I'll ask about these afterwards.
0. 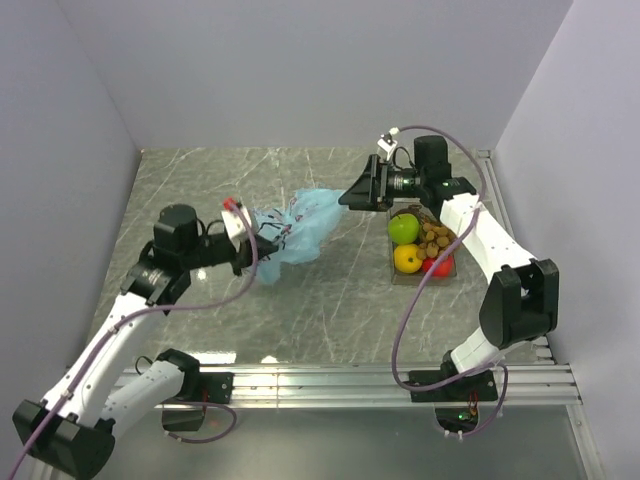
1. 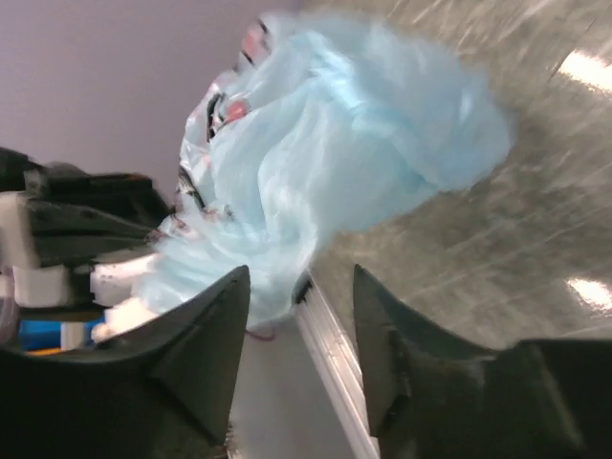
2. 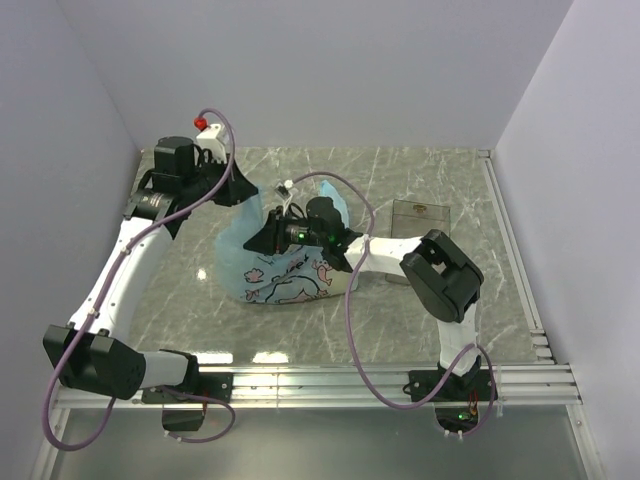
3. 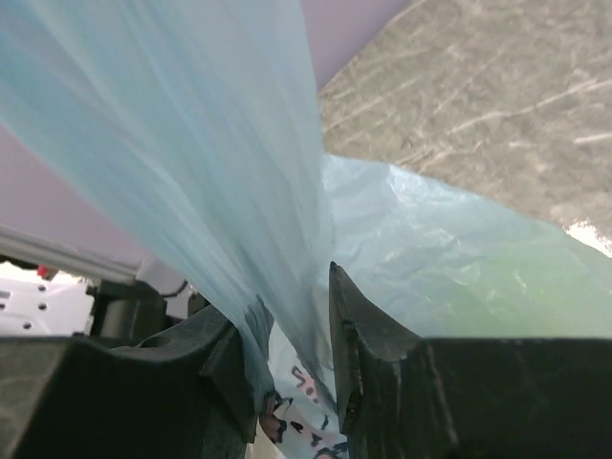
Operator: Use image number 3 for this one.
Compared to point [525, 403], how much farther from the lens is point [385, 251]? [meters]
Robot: 0.286
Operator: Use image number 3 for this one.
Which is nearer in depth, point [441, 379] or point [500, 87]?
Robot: point [441, 379]
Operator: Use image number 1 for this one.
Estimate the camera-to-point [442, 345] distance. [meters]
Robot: 0.073
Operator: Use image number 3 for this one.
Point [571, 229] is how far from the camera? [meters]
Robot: 0.237
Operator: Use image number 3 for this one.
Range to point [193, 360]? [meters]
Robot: 0.059
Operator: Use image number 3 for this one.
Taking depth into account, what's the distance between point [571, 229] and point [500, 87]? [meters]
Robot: 0.146
